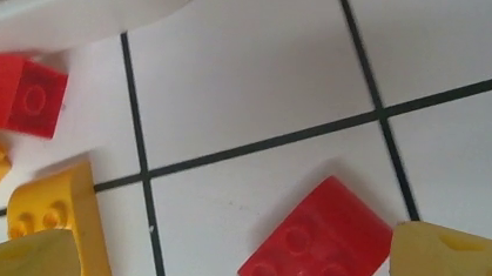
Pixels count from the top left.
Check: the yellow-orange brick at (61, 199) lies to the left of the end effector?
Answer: yes
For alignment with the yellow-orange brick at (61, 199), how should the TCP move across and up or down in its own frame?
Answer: left by 6.6 centimeters, down by 5.3 centimeters
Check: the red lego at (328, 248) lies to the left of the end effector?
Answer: no
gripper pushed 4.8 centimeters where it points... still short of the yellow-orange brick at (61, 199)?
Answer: yes
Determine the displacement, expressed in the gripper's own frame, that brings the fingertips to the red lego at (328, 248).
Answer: right by 3.3 centimeters, down by 4.5 centimeters, forward by 4.4 centimeters
